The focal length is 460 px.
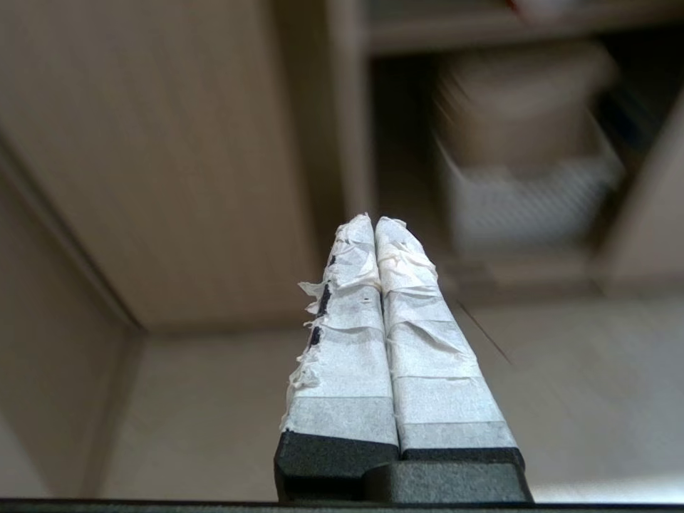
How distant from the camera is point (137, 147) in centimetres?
56.0

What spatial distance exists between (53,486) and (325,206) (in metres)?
0.58

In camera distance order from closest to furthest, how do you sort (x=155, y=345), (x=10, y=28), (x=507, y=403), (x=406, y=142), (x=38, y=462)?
(x=10, y=28)
(x=38, y=462)
(x=507, y=403)
(x=155, y=345)
(x=406, y=142)

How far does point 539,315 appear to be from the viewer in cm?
88.5

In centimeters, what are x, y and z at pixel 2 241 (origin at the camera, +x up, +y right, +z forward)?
(2.0, -44.4, 59.1)

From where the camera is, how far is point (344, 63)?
0.50m

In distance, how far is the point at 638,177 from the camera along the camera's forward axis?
2.282ft

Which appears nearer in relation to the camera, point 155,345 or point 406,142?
point 155,345

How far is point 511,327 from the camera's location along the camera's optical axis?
873 mm

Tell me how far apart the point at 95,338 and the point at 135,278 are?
0.457ft

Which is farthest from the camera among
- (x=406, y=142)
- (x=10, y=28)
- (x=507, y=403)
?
(x=406, y=142)

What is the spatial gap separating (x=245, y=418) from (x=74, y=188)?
451mm

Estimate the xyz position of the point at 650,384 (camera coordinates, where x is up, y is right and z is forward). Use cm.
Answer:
(-21.6, 52.0, 77.8)

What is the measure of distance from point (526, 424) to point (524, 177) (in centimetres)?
39.9

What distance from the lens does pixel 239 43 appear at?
476 millimetres

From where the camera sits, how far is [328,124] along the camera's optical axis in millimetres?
557

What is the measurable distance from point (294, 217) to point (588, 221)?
1.760 feet

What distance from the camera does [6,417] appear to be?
58.3cm

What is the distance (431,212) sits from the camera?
3.176 feet

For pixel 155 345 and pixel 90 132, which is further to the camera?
pixel 155 345

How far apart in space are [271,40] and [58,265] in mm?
490

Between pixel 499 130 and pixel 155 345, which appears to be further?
pixel 155 345

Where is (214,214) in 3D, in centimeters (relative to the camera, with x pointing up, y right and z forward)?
(5.9, -18.2, 65.6)
